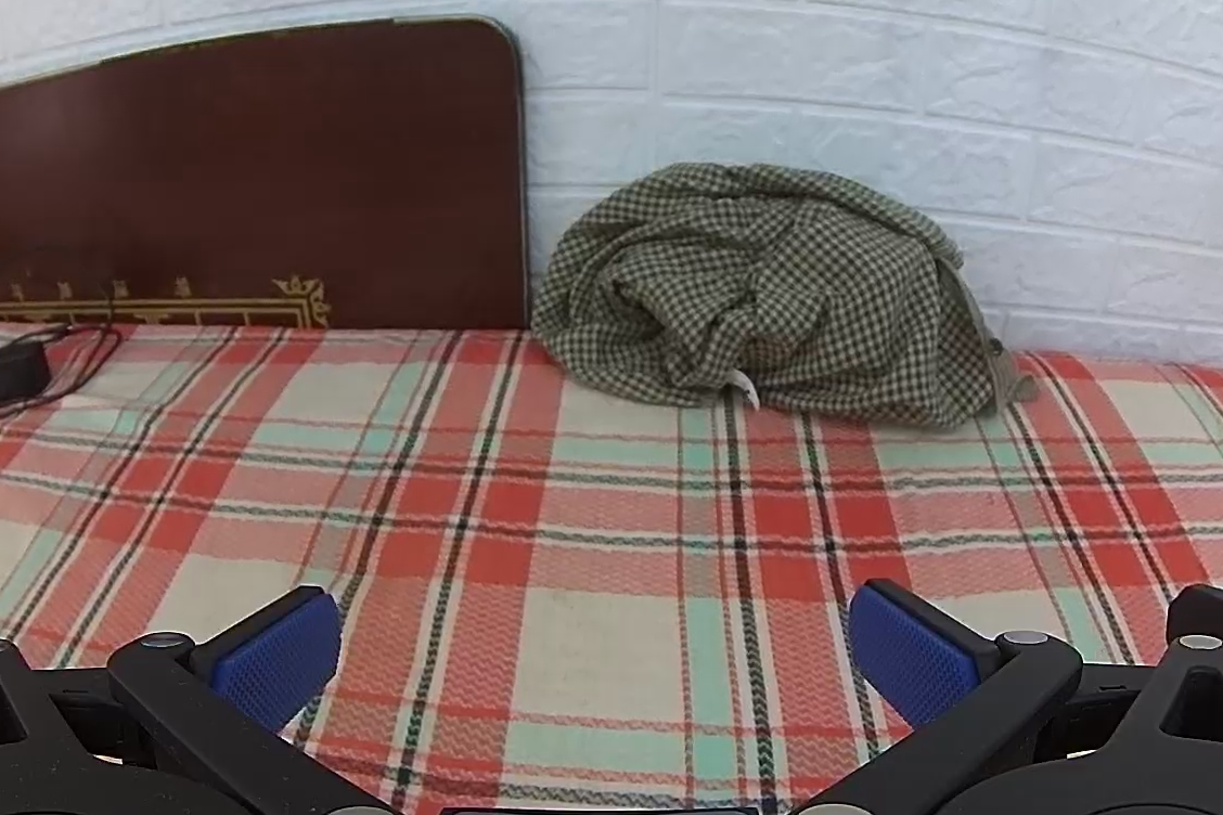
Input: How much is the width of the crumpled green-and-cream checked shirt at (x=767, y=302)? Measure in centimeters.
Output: about 15.2 centimeters
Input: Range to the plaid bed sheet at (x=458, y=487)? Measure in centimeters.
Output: about 47.2 centimeters
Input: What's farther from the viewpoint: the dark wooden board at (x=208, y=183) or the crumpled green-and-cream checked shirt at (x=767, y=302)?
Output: the dark wooden board
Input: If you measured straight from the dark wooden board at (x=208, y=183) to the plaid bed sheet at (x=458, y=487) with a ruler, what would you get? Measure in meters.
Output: about 0.347 meters
